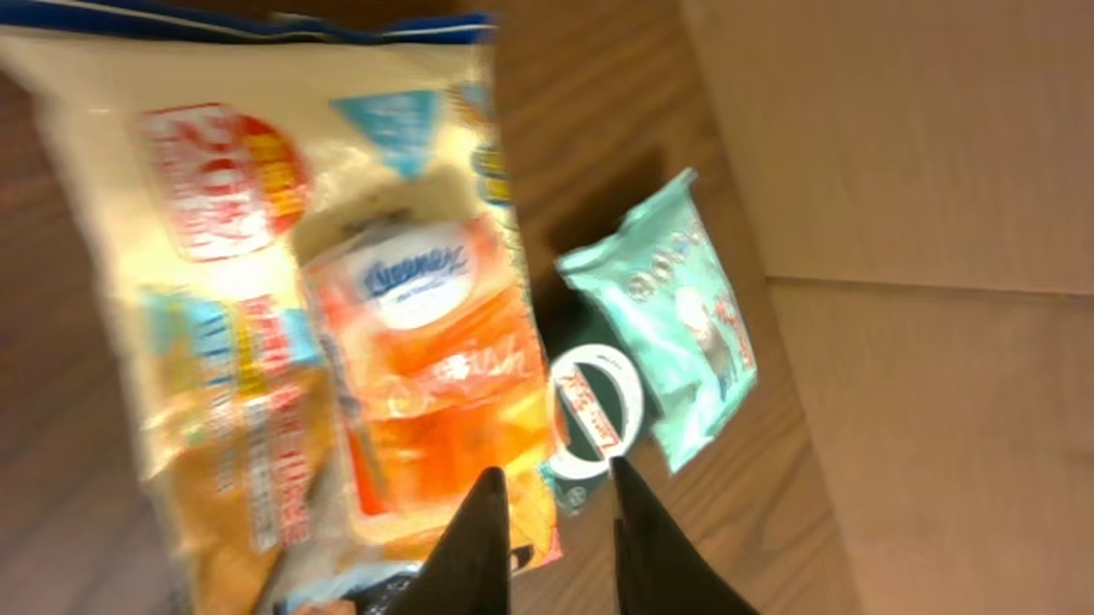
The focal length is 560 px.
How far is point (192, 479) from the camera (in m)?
0.153
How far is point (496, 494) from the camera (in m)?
0.083
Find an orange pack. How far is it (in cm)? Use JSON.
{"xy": [447, 398], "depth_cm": 14.7}
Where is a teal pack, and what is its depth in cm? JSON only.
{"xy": [646, 274], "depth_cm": 23.8}
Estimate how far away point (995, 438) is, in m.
0.275
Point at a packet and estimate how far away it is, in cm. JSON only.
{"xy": [236, 151], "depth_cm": 14.0}
